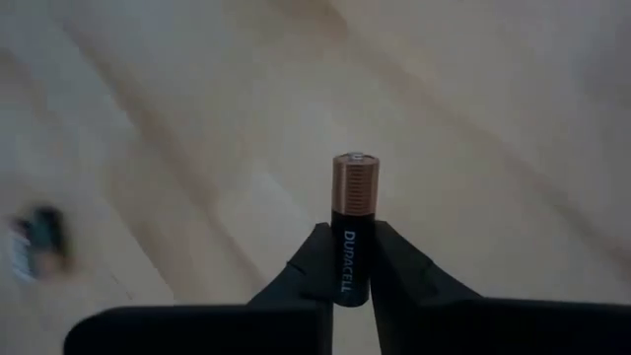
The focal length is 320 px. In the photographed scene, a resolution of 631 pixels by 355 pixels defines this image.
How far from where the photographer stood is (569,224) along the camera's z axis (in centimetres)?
14.3

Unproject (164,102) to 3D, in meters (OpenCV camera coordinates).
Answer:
(-0.101, -0.051, 0.210)

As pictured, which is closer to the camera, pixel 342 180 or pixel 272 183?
pixel 342 180

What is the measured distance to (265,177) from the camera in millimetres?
185

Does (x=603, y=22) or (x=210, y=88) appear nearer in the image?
(x=603, y=22)

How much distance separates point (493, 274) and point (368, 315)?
0.06m

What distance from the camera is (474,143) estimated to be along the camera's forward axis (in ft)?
0.52

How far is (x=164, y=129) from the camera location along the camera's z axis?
0.21 meters

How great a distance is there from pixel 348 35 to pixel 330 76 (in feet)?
0.09

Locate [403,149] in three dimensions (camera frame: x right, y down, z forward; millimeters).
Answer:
(44, -16, 166)

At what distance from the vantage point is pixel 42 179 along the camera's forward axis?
0.756 feet

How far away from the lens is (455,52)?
0.541 ft

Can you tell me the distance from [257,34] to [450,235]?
0.16m

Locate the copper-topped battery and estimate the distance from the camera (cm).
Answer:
[352, 237], 9.2 cm

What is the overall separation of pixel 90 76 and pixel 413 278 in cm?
26.5

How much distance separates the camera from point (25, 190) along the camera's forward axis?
0.767 feet

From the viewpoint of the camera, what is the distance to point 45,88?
241mm

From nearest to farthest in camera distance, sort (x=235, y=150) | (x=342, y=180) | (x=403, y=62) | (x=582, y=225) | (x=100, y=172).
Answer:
(x=342, y=180), (x=582, y=225), (x=403, y=62), (x=235, y=150), (x=100, y=172)
